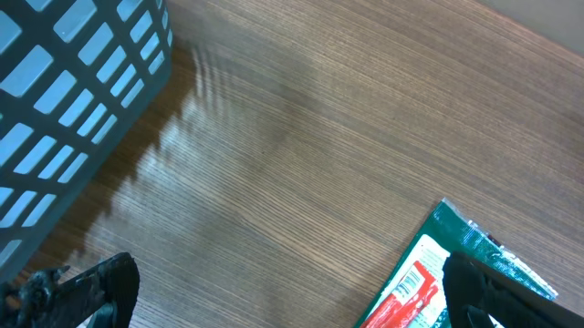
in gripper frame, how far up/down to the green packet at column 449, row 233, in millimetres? down: 117
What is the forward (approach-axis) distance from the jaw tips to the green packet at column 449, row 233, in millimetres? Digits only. 162
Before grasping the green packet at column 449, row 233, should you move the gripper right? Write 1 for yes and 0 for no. 1
